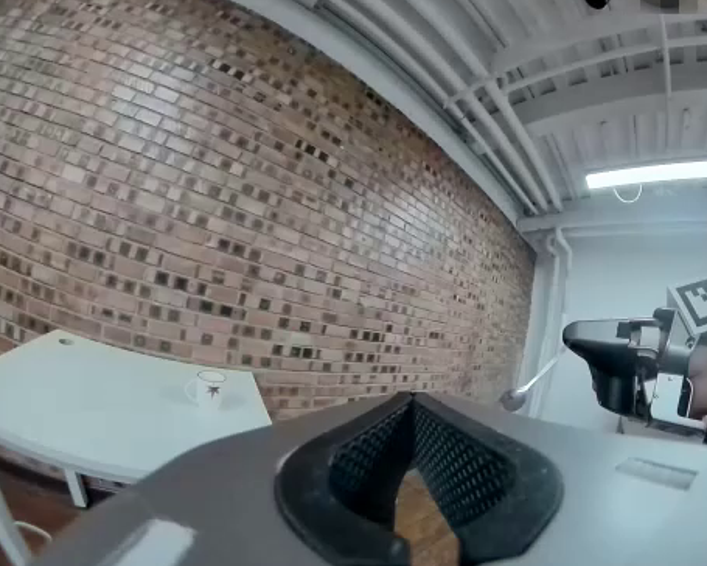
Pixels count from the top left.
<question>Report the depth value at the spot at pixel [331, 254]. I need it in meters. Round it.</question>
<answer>around 1.13 meters</answer>
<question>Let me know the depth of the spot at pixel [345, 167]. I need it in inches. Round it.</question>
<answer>around 45 inches</answer>
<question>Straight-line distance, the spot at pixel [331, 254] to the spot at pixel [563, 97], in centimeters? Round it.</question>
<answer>around 200 centimeters</answer>
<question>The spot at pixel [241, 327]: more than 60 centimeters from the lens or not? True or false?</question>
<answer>true</answer>
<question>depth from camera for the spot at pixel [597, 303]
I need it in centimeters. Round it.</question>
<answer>around 175 centimeters</answer>
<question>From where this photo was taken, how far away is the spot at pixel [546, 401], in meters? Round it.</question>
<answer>around 1.91 meters</answer>
